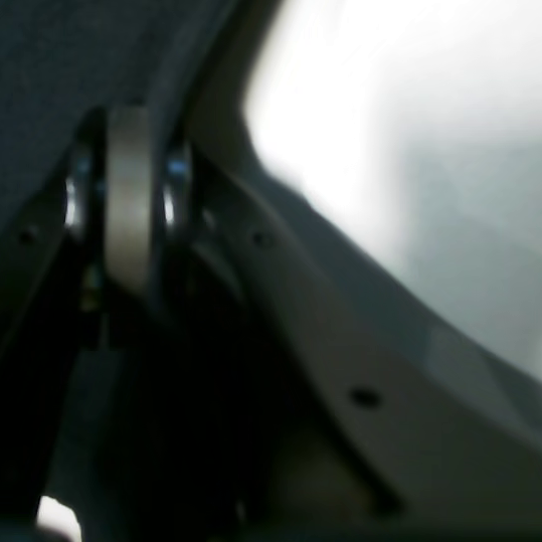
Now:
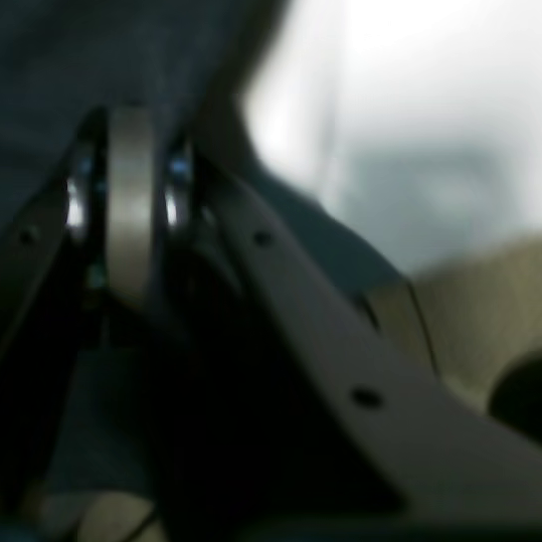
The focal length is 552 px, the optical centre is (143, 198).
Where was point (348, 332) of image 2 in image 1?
on the gripper
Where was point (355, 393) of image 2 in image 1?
on the gripper
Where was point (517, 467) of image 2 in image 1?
on the gripper
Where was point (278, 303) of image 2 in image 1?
on the gripper
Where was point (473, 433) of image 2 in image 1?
on the gripper
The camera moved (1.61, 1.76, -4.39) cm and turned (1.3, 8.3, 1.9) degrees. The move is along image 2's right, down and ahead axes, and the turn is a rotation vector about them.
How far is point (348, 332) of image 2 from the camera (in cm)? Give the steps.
In image 1: it moves with the camera, so can't triangulate
Depth by eye: about 6.6 cm
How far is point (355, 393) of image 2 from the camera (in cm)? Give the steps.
In image 1: it moves with the camera, so can't triangulate
Depth by eye: about 5.7 cm
